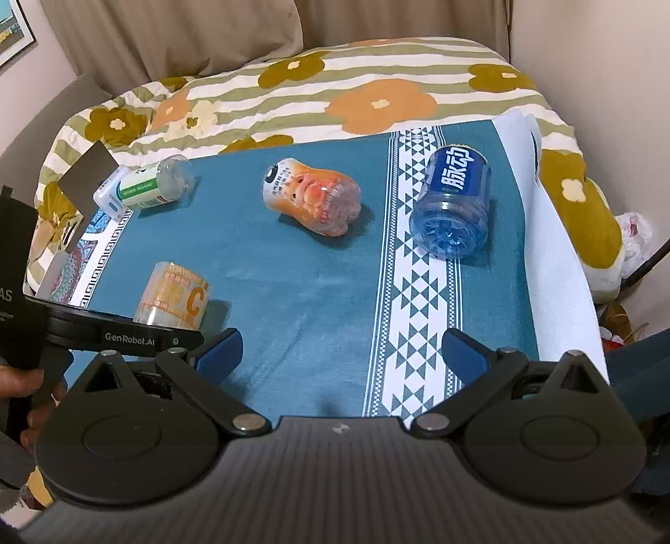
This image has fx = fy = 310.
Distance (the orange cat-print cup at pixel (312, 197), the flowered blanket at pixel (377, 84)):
28.4 inches
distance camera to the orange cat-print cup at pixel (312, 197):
10.4 inches
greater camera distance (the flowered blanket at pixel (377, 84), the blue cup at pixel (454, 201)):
The flowered blanket
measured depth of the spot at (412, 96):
29.0 inches
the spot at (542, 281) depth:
7.3 inches
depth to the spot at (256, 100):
36.4 inches
